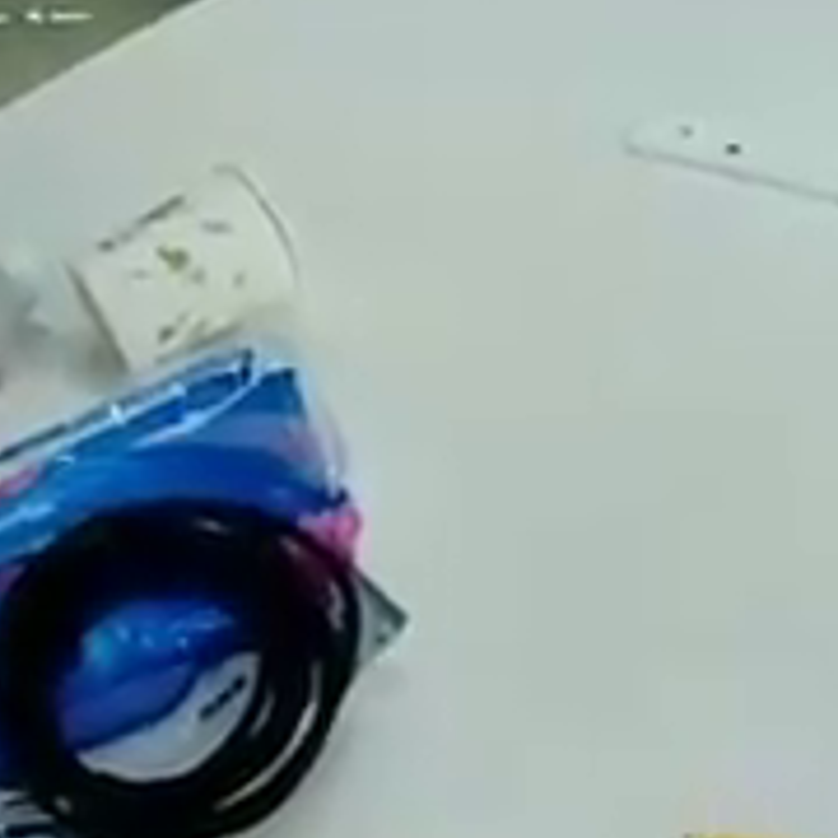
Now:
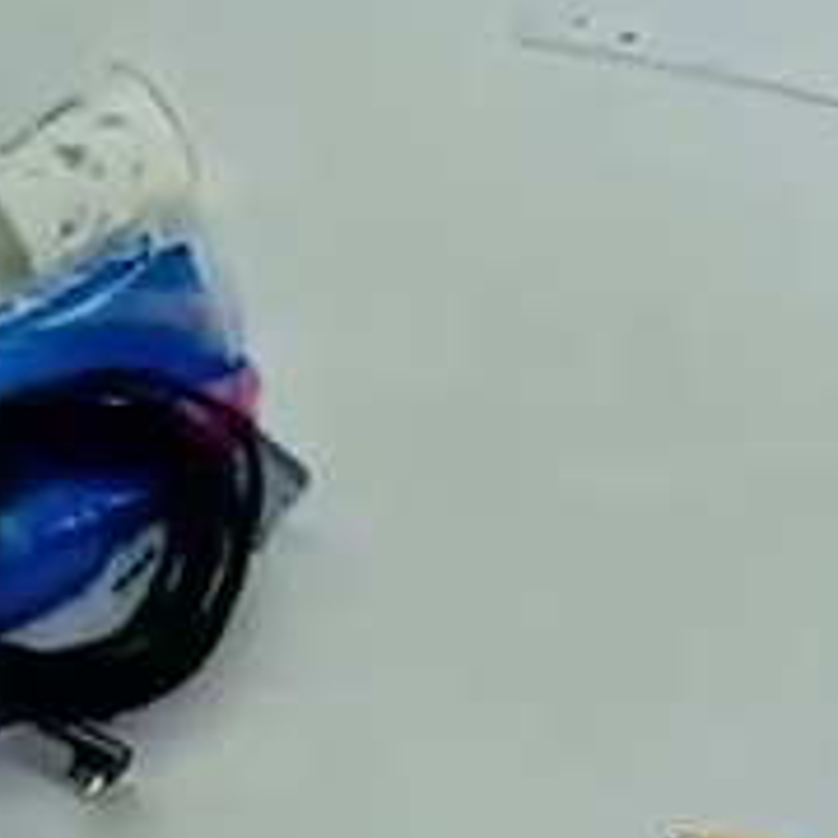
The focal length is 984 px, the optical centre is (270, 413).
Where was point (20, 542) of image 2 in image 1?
[108, 662]
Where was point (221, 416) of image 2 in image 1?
[319, 554]
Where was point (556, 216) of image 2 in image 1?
[655, 344]
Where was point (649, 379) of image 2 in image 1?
[740, 524]
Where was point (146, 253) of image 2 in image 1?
[248, 373]
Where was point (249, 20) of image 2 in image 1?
[350, 112]
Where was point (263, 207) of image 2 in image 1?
[362, 318]
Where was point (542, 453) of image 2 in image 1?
[631, 599]
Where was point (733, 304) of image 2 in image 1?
[826, 446]
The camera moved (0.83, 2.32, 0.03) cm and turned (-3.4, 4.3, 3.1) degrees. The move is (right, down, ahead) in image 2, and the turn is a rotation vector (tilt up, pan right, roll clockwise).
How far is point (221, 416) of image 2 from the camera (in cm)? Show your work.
Same point in image 1: (319, 554)
Lens distortion: small
With the camera's turn undone = (319, 554) rotated by (3.4, -4.3, -3.1) degrees = (251, 494)
Parallax in y = 494 - 416 = 78 px
Pixels from centre = 494 - 413 = 81 px
Depth = (focal length · move down - pixels from centre · move ahead) / parallax = (984 · 2.32 - 81 · 0.03) / 78 = (2282.88 - 2.43) / 78 = 2280.45 / 78 = 29.2 cm
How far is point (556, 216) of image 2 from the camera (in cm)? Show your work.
Same point in image 1: (655, 344)
Lens distortion: too large to triangulate
Depth ≈ 39.6 cm
